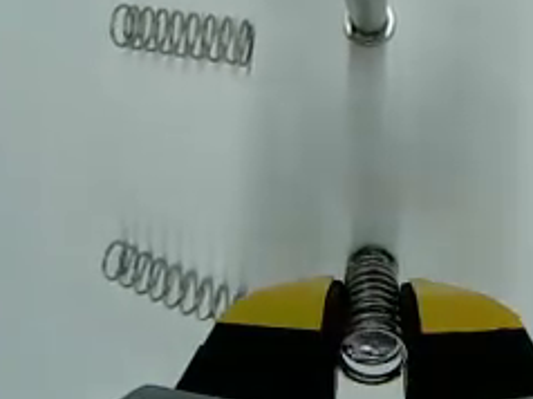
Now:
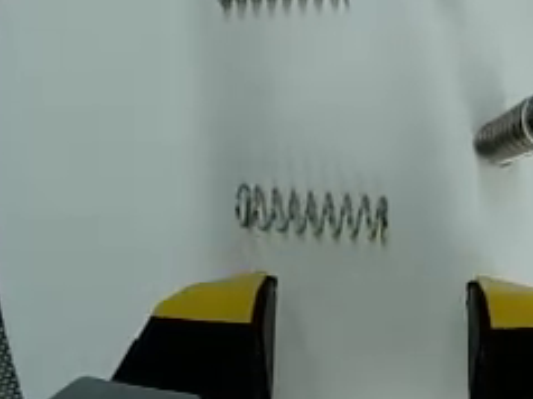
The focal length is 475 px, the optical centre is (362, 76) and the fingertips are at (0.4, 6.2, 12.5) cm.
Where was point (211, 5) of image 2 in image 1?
[114, 46]
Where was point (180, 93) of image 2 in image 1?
[76, 135]
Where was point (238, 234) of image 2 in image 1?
[112, 283]
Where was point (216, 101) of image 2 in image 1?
[105, 154]
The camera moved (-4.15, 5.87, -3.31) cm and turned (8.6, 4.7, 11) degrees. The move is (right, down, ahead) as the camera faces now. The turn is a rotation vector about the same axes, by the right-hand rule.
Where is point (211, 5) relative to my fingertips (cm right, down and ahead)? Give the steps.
Same point in image 1: (114, 46)
Lens distortion: significant, but it mostly cancels in the depth
Without the rotation = (114, 46) rotated by (-8.6, -4.7, -11) degrees = (65, 172)
Shift in y = 172 - 5 = 167 px
Pixels from centre = 172 - 76 = 96 px
Depth = (focal length * move down - pixels from centre * move ahead) / shift = (475 * 5.87 - 96 * (-3.31)) / 167 = (2788.25 - (-317.76)) / 167 = 3106.01 / 167 = 18.6 cm
Right of the camera: about -6.2 cm
Down from the camera: about -2.9 cm
From the fingertips = (right, down, depth) - fingertips = (-6.2, -2.9, 18.6) - (0.4, 6.2, 12.5) = (-6.6, -9.1, 6.1) cm
Would the fingertips close on that exact spot? no
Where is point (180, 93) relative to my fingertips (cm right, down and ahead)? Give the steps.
Same point in image 1: (76, 135)
Lens distortion: too large to triangulate
Estimated depth: about 17.6 cm
Right of the camera: about -7.1 cm
Down from the camera: about 0.6 cm
From the fingertips = (right, down, depth) - fingertips = (-7.1, 0.6, 17.6) - (0.4, 6.2, 12.5) = (-7.5, -5.6, 5.1) cm
Would the fingertips close on that exact spot? no
